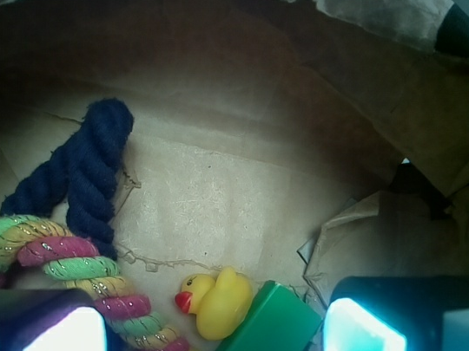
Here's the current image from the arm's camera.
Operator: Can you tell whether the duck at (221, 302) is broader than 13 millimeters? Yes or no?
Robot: yes
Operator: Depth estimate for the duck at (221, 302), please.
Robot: 12.2 centimeters from the camera.
